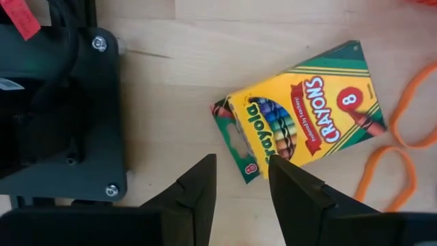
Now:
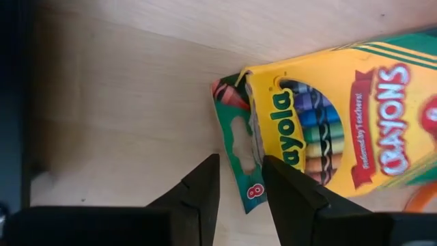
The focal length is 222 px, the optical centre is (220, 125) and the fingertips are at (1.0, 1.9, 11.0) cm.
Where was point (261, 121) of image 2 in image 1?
[243, 124]
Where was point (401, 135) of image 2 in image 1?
[329, 116]
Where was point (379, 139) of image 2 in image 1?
[316, 121]
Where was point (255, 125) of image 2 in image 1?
[240, 127]
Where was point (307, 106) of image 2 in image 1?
[268, 110]
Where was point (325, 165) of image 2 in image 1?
[288, 143]
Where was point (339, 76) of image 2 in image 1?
[282, 90]
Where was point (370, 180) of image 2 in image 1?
[319, 148]
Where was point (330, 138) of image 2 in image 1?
[286, 126]
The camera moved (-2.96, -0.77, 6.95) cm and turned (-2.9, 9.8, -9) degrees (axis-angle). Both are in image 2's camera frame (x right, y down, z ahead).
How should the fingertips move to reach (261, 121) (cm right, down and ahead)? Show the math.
Match in image 1: (243, 124)
Lens distortion: small
Corrected for the turn = (243, 124) rotated by (2.9, -9.8, 9) degrees = (206, 113)
Shift in x = 206 - 261 = -55 px
Pixels from centre = 206 - 220 = -14 px
Depth = (focal length · move right - pixels from centre · move ahead) / shift = (222 · (-2.96) - (-14) · 6.95) / (-55) = (-657.12 - (-97.3)) / (-55) = -559.82 / (-55) = 10.2 cm
Right of the camera = (x - centre x) · depth / focal length = (261 - 220) · 10.2 / 222 = 1.9 cm
Down from the camera = (y - centre y) · depth / focal length = (121 - 125) · 10.2 / 222 = -0.2 cm
Offset = (right, down, depth) - fingertips = (1.9, -0.2, 10.2) - (1.0, 1.9, 11.0) = (0.9, -2.1, -0.8) cm
Between the fingers? no
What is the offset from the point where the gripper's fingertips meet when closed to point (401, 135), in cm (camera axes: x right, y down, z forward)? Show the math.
Match in image 1: (329, 116)
Lens distortion: small
Corrected for the turn = (329, 116) rotated by (2.9, -9.8, 9) degrees = (286, 119)
Shift in x = 286 - 401 = -115 px
Pixels from centre = 286 - 220 = 66 px
Depth = (focal length · move right - pixels from centre · move ahead) / shift = (222 · (-2.96) - 66 · 6.95) / (-115) = (-657.12 - 458.7) / (-115) = -1115.82 / (-115) = 9.7 cm
Right of the camera ≈ 8.1 cm
Down from the camera ≈ 0.5 cm
Offset = (right, down, depth) - fingertips = (8.1, 0.5, 9.7) - (1.0, 1.9, 11.0) = (7.1, -1.4, -1.3) cm
Between the fingers? no
